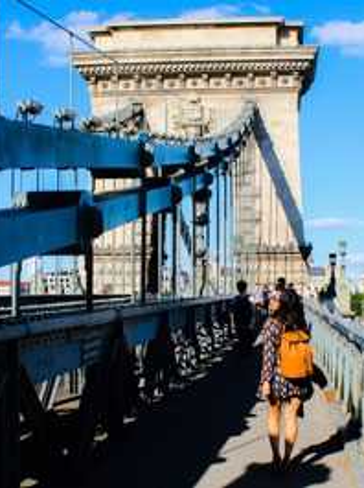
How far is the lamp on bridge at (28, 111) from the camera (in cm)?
646.1
